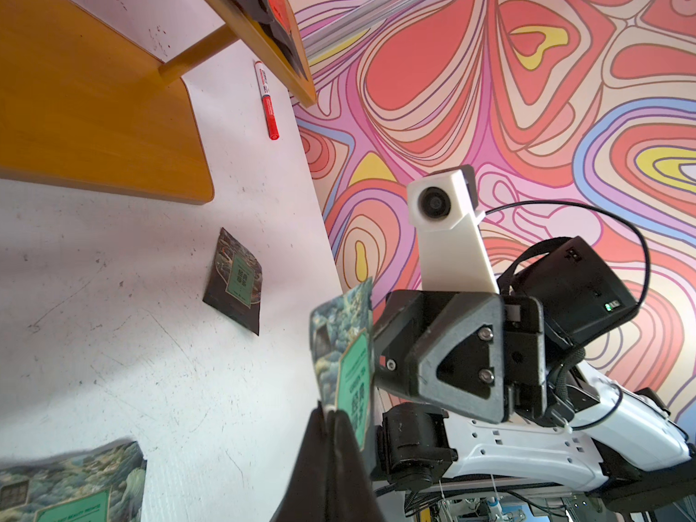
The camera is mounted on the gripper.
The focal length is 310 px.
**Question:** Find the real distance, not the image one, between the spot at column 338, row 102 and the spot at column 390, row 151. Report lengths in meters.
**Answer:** I get 0.183 meters.

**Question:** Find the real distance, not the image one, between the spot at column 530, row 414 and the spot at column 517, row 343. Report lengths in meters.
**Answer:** I get 0.039 meters.

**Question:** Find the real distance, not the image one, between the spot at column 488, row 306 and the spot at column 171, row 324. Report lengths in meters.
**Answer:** I get 0.222 meters.

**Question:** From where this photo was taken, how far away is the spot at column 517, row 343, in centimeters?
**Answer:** Depth: 18.7 centimeters.

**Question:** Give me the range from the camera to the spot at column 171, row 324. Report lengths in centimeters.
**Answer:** Roughly 23.0 centimeters.

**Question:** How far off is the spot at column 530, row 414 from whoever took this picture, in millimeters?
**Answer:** Its depth is about 188 millimeters.

